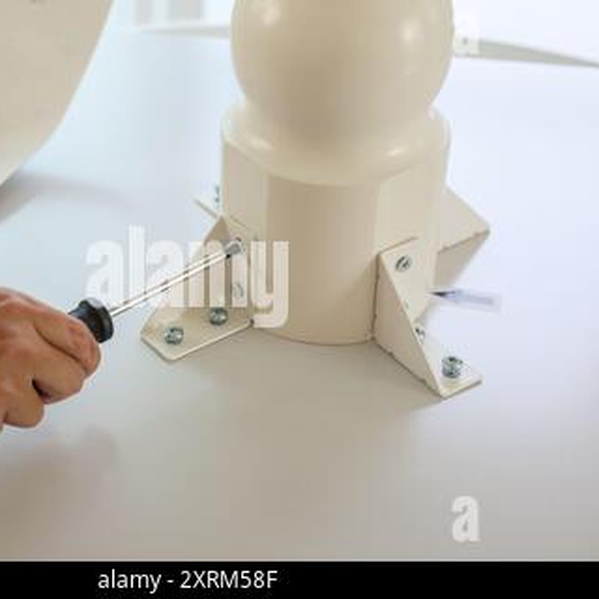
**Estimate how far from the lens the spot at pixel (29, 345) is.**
960 millimeters.

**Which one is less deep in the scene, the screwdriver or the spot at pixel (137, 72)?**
The screwdriver.

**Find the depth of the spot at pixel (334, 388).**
1030 millimeters.

